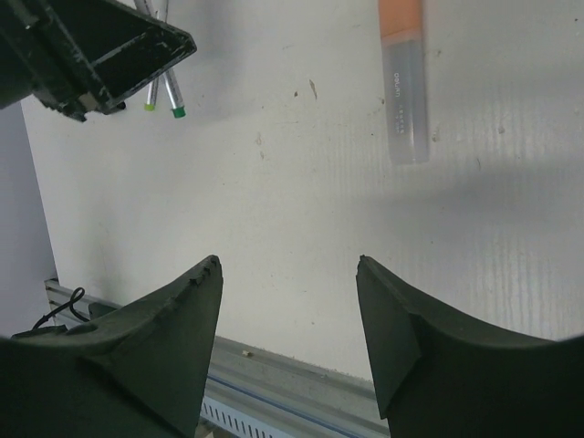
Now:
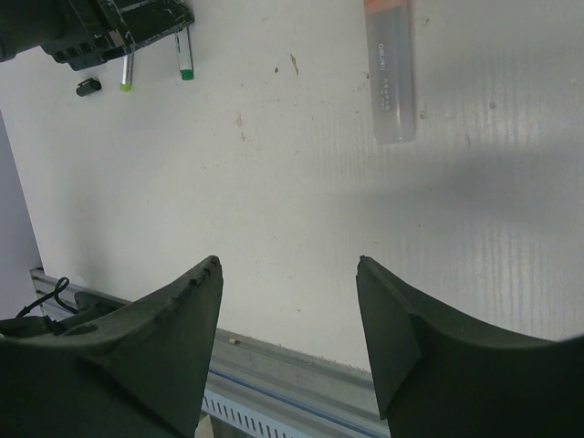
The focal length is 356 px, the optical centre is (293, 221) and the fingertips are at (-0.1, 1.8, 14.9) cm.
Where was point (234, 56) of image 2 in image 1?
[255, 80]
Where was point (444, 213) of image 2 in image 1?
[456, 229]
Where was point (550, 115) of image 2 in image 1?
[556, 140]
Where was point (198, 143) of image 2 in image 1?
[217, 160]
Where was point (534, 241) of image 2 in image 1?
[542, 259]
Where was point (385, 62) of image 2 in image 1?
[400, 89]
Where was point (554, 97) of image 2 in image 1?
[559, 124]
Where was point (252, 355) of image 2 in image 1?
[264, 367]
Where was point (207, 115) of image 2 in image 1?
[227, 135]
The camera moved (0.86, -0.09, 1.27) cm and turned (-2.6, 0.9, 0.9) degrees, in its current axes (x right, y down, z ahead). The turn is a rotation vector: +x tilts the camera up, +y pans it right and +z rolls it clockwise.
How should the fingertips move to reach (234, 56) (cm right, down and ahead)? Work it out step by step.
Same point in image 1: (255, 80)
Lens distortion: small, but the point shifts too little to triangulate reliably
Estimated depth ≈ 27.8 cm
Right of the camera = (x - centre x) * depth / focal length = (234 - 293) * 27.8 / 356 = -4.6 cm
Down from the camera = (y - centre y) * depth / focal length = (56 - 221) * 27.8 / 356 = -12.9 cm
Offset = (right, down, depth) - fingertips = (-4.6, -12.9, 27.8) - (-0.1, 1.8, 14.9) = (-4.5, -14.7, 12.9) cm
Would the fingertips close on that exact spot? no
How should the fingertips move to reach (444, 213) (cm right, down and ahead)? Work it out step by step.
Same point in image 1: (456, 229)
Lens distortion: small
Without the rotation = (456, 229) rotated by (2.6, -0.9, -0.9) degrees = (449, 210)
Disparity in x = 449 - 444 = 5 px, too small to triangulate
Estimated depth ≈ 21.2 cm
Right of the camera = (x - centre x) * depth / focal length = (444 - 293) * 21.2 / 356 = 9.0 cm
Down from the camera = (y - centre y) * depth / focal length = (213 - 221) * 21.2 / 356 = -0.5 cm
Offset = (right, down, depth) - fingertips = (9.0, -0.5, 21.2) - (-0.1, 1.8, 14.9) = (9.1, -2.3, 6.3) cm
Would the fingertips close on that exact spot? no
